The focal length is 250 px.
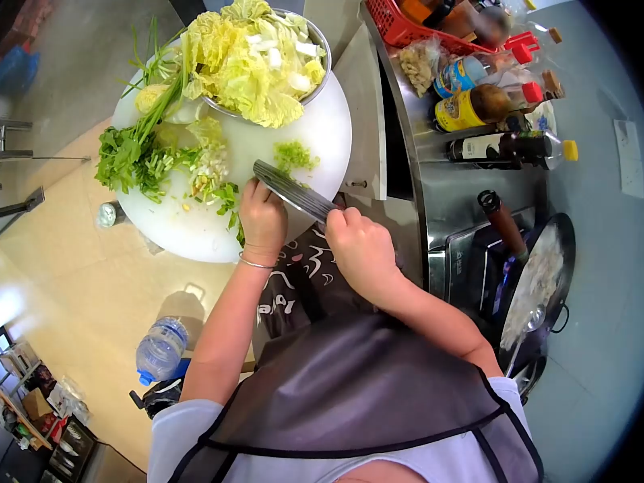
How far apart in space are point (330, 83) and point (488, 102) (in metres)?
0.26

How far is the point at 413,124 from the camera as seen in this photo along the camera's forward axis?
1.384 ft

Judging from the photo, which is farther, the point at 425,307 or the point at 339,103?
the point at 339,103

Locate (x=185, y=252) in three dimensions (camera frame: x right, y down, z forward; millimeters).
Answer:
(-225, 18, 365)

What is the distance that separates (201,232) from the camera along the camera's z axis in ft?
1.19

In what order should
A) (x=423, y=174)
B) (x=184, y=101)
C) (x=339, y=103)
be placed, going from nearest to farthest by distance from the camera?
1. (x=184, y=101)
2. (x=339, y=103)
3. (x=423, y=174)

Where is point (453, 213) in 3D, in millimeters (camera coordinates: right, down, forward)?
(283, -59, 473)

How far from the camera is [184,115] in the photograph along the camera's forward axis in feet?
0.90

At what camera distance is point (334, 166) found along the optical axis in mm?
383

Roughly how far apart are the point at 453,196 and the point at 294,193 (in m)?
0.35

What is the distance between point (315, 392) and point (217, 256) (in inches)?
10.72

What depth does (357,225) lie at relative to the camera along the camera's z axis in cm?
27.4

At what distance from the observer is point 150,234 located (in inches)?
13.46

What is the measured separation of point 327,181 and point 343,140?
74 millimetres

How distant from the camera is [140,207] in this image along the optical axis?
1.071 ft

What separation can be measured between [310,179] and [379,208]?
0.42 m

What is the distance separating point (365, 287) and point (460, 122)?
336 millimetres

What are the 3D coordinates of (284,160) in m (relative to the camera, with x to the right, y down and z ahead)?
(-0.055, -0.125, 0.364)

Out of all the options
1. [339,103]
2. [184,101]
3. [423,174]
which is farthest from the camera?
[423,174]

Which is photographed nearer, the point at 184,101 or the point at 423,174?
the point at 184,101

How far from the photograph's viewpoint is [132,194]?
0.32 meters

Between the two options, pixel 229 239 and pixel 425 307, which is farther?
pixel 229 239

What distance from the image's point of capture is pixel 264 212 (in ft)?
1.00
